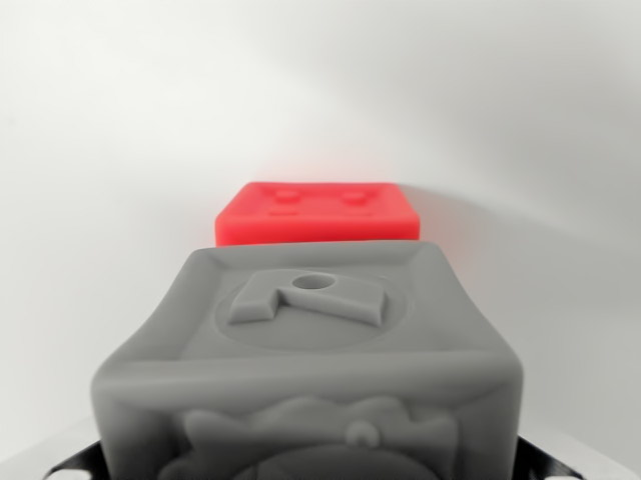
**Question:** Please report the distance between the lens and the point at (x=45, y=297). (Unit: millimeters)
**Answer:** Estimated at 198 mm.

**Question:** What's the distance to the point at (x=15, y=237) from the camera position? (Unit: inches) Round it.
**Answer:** The point at (x=15, y=237) sits about 8 in away.

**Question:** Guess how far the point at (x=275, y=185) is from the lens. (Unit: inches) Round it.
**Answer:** Looks like 7 in.

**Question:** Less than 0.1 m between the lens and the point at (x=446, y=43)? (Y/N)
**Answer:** N.

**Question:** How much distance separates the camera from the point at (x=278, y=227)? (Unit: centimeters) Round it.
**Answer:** Estimated at 14 cm.

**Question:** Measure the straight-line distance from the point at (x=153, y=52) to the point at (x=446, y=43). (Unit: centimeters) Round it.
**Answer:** approx 10 cm

